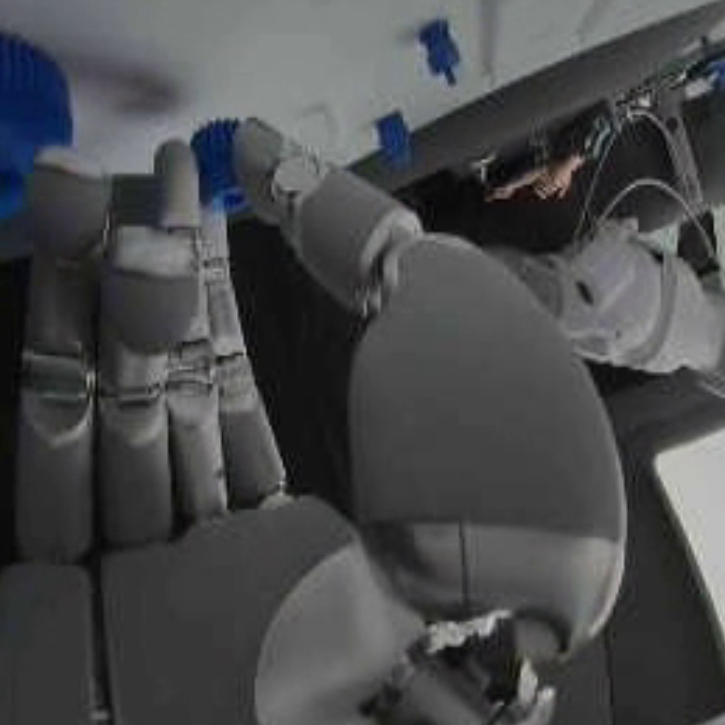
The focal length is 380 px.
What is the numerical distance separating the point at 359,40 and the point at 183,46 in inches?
2.80

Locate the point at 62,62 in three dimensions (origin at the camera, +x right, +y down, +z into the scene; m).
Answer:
(-0.074, -0.059, 0.062)

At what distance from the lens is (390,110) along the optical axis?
0.22 metres

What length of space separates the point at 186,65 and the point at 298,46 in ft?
0.13

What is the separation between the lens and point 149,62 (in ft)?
0.27

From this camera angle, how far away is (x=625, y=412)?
2.46 metres

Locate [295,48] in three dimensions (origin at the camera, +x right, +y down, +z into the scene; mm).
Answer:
(-21, -88, 112)

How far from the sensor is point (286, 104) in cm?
15.3

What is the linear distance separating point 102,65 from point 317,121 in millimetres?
135

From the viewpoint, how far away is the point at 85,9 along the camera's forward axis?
5.2cm

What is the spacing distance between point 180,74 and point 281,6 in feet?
0.12

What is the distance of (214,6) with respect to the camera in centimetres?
7.4

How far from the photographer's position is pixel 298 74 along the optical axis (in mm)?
131

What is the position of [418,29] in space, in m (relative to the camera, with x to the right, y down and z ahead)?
(0.028, -0.108, 0.132)

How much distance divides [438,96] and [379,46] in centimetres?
11.3

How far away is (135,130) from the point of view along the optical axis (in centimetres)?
11.2

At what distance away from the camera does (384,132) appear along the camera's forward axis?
0.747 ft
